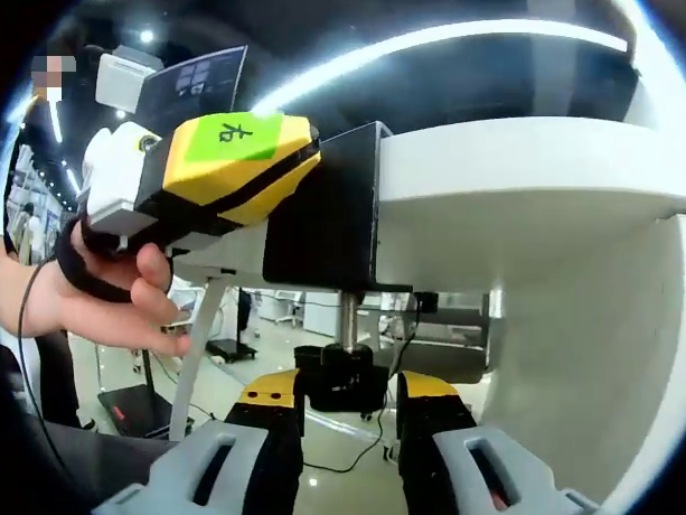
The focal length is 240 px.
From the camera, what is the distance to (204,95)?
65.0cm

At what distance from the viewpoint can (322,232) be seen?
72 mm

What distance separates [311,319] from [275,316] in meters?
0.61

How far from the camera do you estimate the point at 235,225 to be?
0.10 metres

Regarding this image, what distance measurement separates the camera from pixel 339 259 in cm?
6.7

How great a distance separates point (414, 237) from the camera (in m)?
0.09

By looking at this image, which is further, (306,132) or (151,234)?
(151,234)

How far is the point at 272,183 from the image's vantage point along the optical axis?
0.07m

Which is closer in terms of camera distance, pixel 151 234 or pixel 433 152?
pixel 433 152

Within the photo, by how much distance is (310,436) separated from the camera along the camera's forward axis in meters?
0.84

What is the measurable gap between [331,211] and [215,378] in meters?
1.69

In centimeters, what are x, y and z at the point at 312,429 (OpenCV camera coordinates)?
(-15.5, 82.0, 90.4)

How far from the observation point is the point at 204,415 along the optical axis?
31.50 inches

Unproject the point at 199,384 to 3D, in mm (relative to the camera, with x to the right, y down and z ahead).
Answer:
(-908, 788, 1118)

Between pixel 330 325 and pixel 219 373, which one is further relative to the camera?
pixel 330 325

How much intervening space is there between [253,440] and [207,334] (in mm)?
714

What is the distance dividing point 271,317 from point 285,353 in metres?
1.22

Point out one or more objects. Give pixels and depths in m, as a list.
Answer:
- desk [522, 168]: 0.046 m
- screw knob [341, 375]: 0.087 m
- black clamp [326, 207]: 0.073 m
